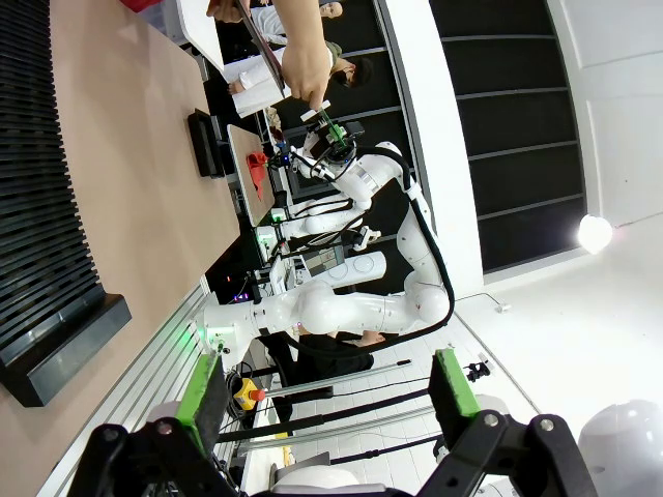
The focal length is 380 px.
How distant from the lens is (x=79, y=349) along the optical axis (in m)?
0.267

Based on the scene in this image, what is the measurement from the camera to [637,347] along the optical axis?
9.424 feet

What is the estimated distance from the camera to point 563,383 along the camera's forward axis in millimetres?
2892

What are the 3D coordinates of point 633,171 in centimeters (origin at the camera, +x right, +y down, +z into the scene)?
(399.7, -109.6, 371.4)

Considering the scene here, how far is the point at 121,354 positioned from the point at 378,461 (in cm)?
300.9

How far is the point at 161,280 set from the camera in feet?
1.839

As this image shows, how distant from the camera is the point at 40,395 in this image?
0.670ft

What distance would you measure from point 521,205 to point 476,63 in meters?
2.085

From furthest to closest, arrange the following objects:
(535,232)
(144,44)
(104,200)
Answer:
(535,232), (144,44), (104,200)

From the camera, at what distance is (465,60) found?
4263mm

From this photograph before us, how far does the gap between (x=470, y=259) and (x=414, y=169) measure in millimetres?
1417

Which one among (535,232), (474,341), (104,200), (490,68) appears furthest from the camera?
(535,232)

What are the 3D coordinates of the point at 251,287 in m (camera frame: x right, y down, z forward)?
(-0.463, 0.192, 2.137)

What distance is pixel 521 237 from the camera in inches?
196.81

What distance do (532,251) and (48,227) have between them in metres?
5.811

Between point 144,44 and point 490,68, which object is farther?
point 490,68

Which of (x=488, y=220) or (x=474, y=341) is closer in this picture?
(x=474, y=341)

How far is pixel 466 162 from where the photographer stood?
4.489 metres

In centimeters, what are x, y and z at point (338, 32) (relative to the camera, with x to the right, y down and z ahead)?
(9.1, -281.7, 419.8)

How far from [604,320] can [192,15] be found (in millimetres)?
4649

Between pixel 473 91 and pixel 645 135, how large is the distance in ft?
7.856

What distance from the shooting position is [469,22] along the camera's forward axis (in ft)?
13.491
